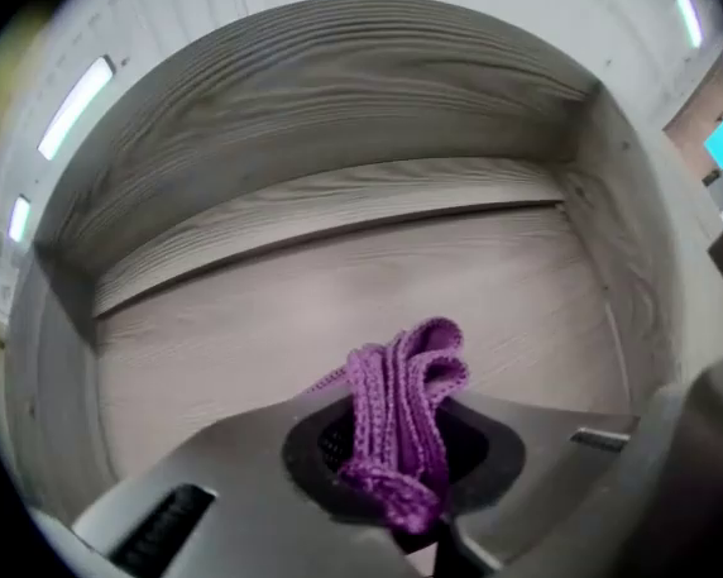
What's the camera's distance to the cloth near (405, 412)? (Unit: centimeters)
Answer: 6.9 centimeters
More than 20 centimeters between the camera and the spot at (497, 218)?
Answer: nope
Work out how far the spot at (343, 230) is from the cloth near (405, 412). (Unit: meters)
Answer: 0.111 meters
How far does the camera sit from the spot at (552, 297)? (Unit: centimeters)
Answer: 10.7 centimeters
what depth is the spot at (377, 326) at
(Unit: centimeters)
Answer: 10.7 centimeters
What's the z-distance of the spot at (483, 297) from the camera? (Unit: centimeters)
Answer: 11.0 centimeters
